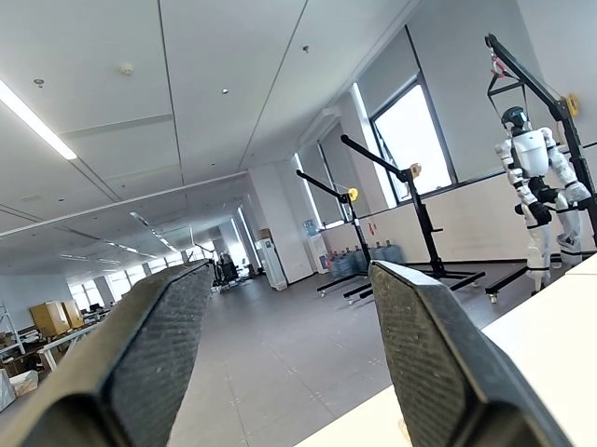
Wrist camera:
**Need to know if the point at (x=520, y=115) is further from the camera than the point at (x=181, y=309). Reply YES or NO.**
YES.

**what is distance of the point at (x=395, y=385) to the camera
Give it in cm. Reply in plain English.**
8.1 centimetres, roughly.

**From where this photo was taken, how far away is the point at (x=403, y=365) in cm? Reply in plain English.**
Roughly 7.5 centimetres from the viewpoint.

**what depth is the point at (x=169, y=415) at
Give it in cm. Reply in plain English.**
It's about 6.8 centimetres away.

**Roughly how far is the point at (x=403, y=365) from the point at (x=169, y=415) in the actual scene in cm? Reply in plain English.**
It's about 6.0 centimetres.

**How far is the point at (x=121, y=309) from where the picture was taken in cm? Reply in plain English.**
Roughly 6.4 centimetres.

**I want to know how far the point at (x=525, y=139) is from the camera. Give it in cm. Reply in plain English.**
Roughly 157.3 centimetres.

